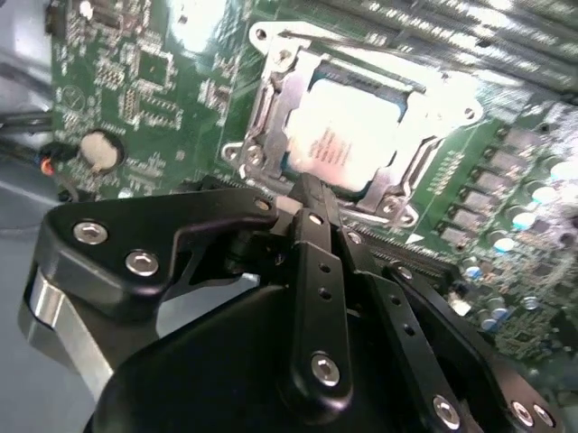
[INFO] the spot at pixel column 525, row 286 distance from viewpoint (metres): 0.19
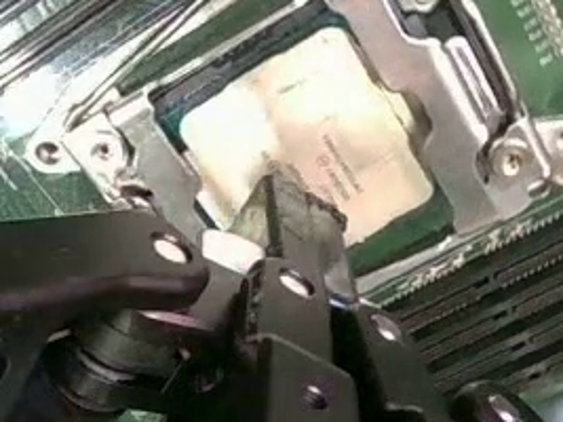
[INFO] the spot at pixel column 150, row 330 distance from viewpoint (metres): 0.11
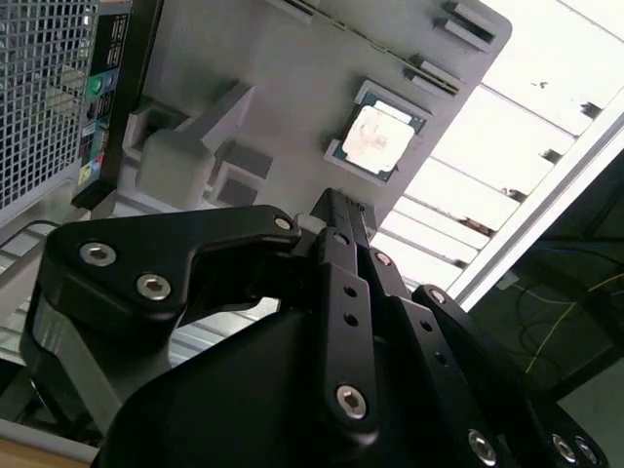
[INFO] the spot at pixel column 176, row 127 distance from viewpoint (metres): 0.29
